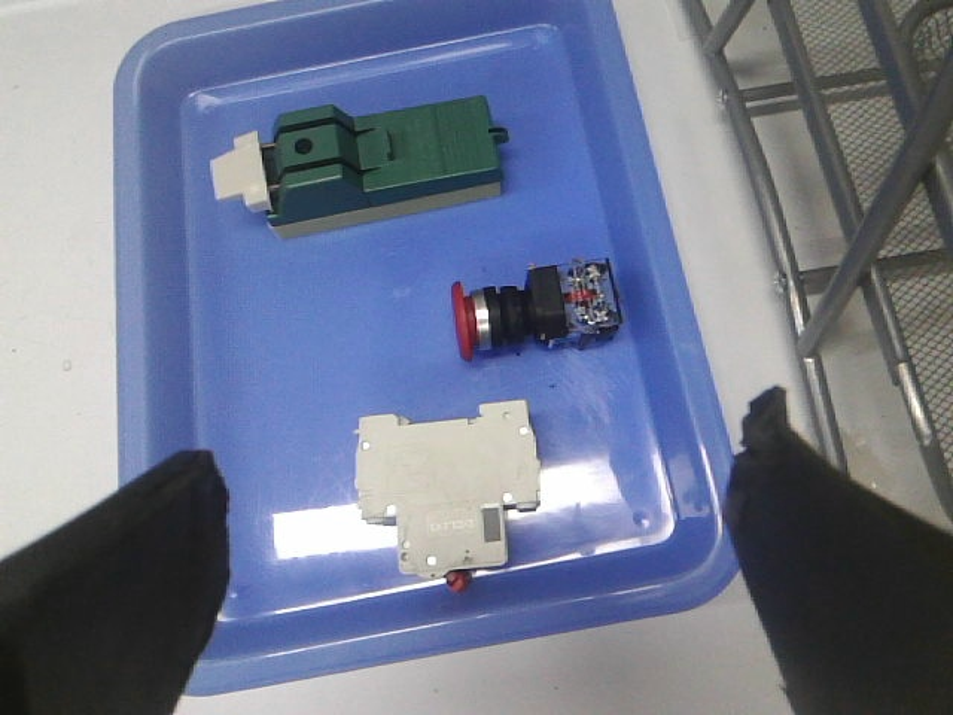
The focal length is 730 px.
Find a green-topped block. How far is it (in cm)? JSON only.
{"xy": [381, 157], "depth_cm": 35.5}
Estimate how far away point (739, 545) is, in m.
0.104
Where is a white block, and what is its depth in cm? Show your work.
Position in the image: (447, 489)
Edge pixels: (357, 504), (539, 484)
Apparent size = √((539 − 357)² + (504 − 484)²) = 183 px
Physical size ≈ 7.5 cm
Depth = focal length × physical size / apparent size = 730 × 7.5 / 183 = 29.9 cm
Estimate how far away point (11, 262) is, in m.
0.391
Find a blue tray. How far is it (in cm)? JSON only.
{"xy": [194, 388], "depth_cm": 35.7}
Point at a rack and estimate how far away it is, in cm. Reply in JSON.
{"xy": [865, 222], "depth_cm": 25.2}
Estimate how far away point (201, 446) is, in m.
0.347
